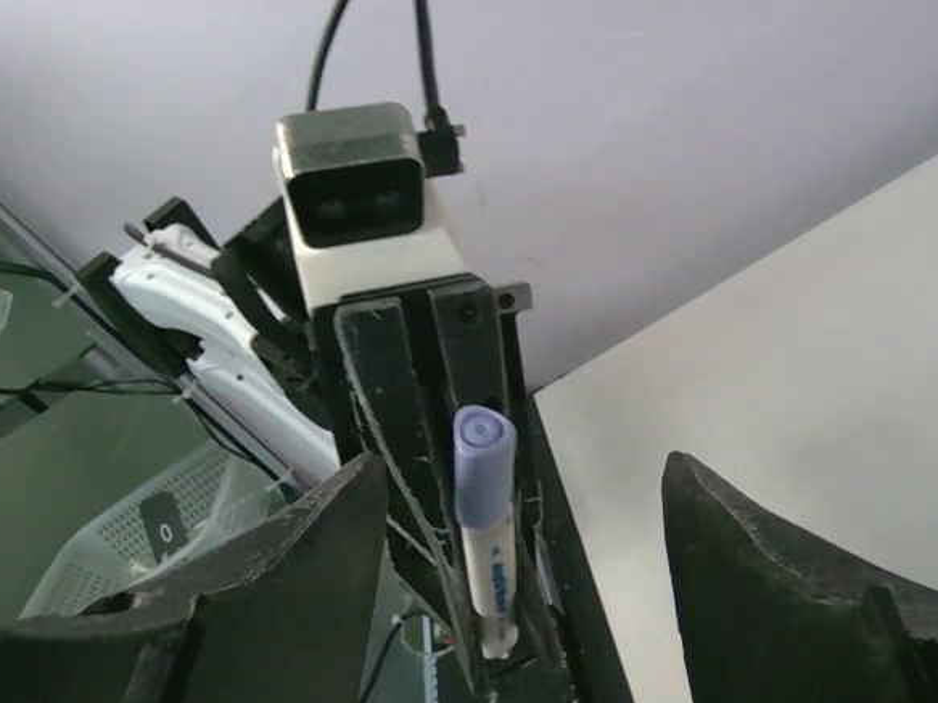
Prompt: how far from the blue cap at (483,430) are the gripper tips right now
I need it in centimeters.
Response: 1.3 cm

